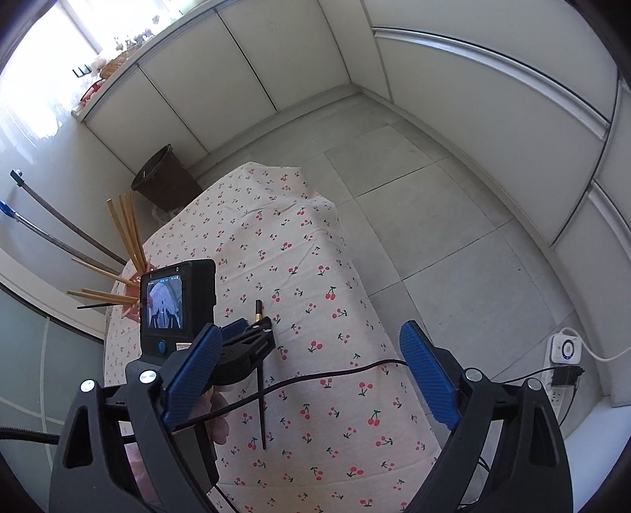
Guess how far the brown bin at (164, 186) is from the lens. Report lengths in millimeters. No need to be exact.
around 852 millimetres
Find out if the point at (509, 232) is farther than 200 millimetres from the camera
yep
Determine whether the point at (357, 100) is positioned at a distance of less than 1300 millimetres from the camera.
yep
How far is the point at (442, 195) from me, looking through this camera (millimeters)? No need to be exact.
around 589 millimetres
